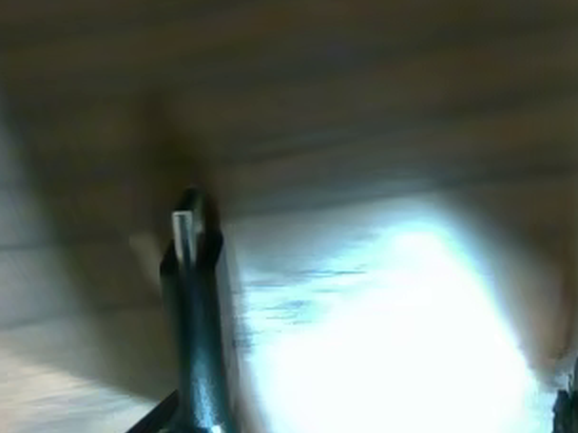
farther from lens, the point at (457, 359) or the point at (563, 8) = point at (457, 359)
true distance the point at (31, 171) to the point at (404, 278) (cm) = 4.9
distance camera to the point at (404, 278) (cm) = 8.5
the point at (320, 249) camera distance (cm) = 8.3
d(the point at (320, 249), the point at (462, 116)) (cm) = 2.6
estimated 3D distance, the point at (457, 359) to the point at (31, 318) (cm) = 6.2
